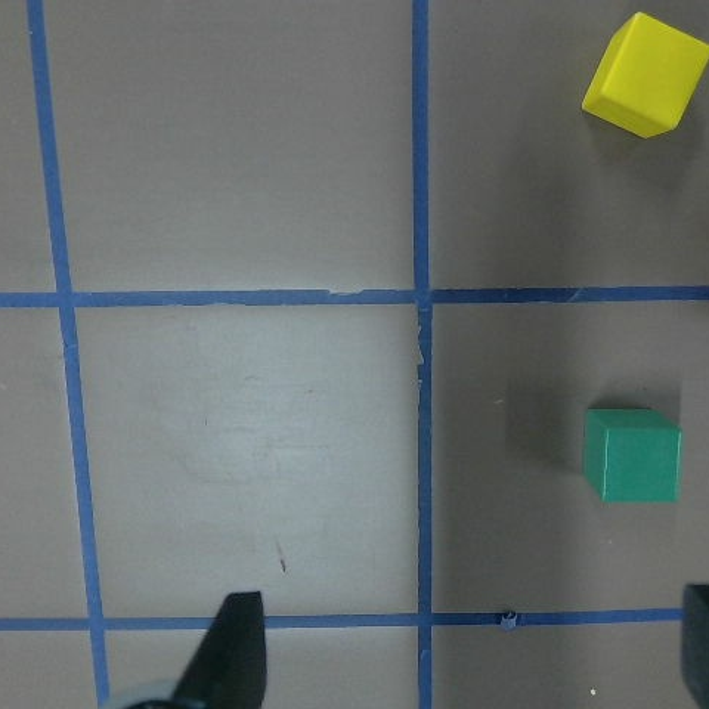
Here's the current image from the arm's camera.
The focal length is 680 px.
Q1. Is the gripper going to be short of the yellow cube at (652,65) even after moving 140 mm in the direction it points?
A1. yes

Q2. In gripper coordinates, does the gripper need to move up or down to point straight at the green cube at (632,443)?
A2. down

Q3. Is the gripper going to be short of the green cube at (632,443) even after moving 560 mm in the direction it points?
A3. no

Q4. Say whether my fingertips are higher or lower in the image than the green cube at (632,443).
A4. lower

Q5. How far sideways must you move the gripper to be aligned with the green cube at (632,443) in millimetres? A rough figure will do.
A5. 122 mm to the right

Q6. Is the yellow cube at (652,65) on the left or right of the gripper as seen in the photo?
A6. right

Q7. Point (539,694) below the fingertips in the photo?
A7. yes

